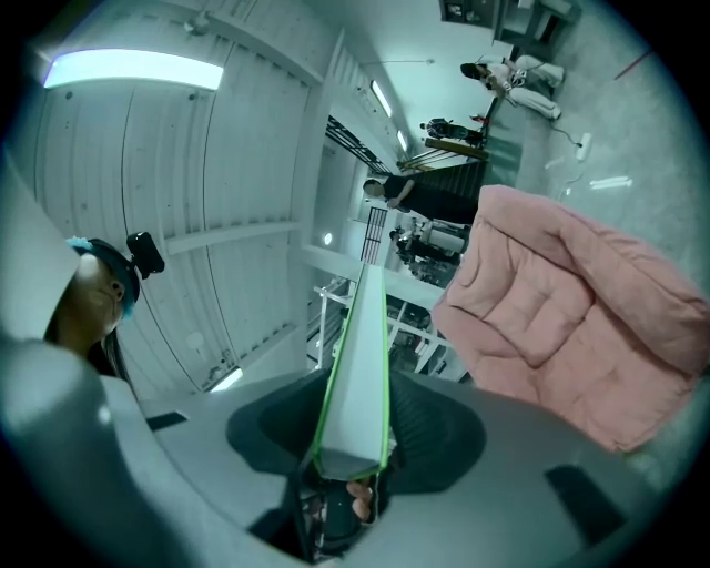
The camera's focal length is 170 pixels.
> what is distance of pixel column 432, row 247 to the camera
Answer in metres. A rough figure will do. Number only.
3.3
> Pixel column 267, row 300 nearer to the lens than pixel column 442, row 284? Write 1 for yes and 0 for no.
1
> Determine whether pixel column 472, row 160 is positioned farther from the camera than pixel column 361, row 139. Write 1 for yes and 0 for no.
0
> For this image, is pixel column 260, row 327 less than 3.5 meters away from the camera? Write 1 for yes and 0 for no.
1
